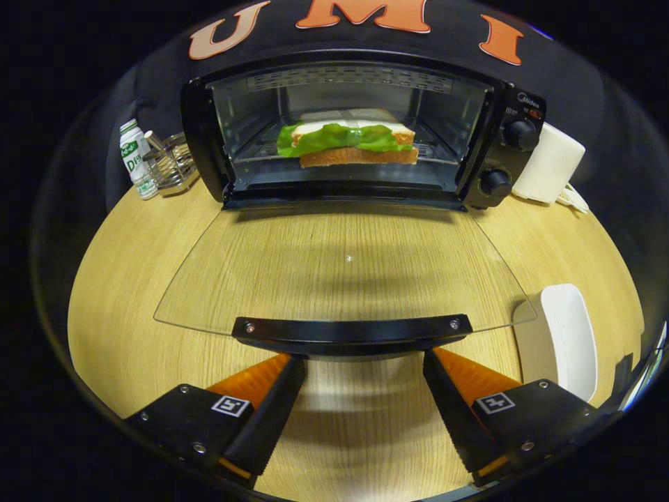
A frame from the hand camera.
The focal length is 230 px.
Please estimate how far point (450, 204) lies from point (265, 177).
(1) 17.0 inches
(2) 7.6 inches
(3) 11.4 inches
2
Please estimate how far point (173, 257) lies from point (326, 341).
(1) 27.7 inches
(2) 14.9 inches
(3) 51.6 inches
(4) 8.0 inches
4
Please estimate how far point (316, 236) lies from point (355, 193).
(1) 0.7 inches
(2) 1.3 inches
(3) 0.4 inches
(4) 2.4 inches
4
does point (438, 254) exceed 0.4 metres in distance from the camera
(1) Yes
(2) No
2
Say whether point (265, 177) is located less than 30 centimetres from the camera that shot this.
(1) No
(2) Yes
2
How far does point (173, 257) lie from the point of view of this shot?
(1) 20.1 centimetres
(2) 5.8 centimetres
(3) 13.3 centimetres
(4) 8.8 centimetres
1
